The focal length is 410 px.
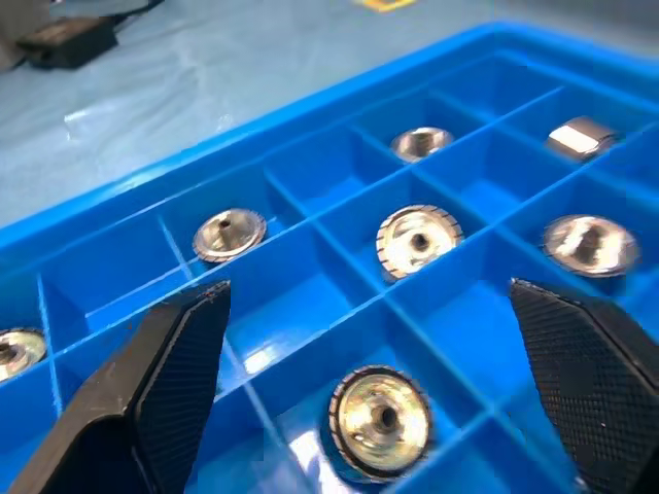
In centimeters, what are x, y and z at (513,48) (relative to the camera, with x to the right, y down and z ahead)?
(11.1, -11.6, 23.7)

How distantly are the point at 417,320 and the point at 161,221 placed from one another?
0.415 feet

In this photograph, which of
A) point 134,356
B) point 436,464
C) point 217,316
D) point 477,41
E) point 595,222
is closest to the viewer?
point 134,356

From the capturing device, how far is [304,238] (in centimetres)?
18.5

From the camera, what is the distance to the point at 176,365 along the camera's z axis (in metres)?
0.072

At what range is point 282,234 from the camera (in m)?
0.178

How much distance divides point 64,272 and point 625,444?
20.2 centimetres

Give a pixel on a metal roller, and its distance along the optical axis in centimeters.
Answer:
[380, 420], 13.7 centimeters

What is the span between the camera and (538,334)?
92mm

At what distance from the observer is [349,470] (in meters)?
0.142

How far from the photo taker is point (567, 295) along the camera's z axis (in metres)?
0.083

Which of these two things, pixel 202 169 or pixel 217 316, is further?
pixel 202 169

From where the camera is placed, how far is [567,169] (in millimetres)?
189

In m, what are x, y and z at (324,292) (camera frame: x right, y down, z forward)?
(0.001, 0.022, 0.197)

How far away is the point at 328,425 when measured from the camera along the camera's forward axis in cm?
14.9

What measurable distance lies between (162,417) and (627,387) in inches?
2.96

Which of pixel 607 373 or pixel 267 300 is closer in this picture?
pixel 607 373

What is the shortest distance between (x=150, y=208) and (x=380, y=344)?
0.120m
